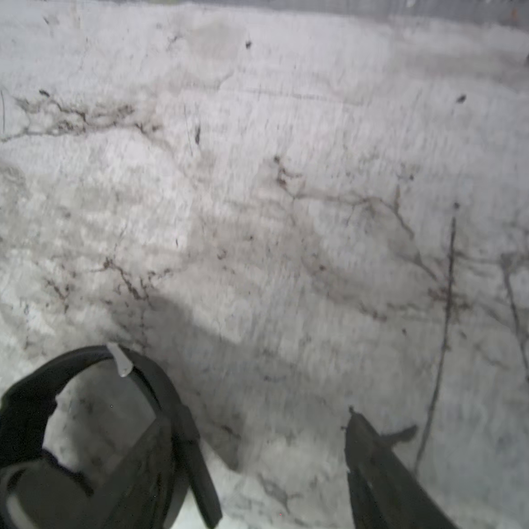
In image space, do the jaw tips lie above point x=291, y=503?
Yes.
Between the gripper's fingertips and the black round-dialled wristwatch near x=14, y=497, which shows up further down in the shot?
The black round-dialled wristwatch near x=14, y=497 is further down in the shot.
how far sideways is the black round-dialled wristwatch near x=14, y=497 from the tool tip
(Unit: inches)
Roughly 3.0 in left.
